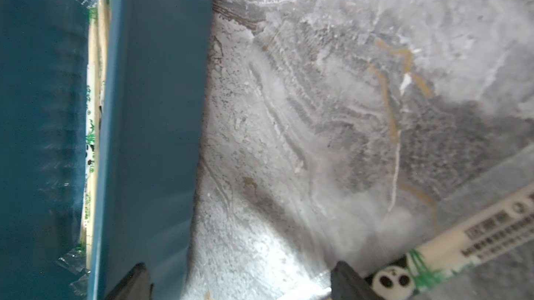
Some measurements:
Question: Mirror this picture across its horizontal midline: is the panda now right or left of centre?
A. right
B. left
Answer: A

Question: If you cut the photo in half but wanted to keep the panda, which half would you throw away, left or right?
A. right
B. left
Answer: B

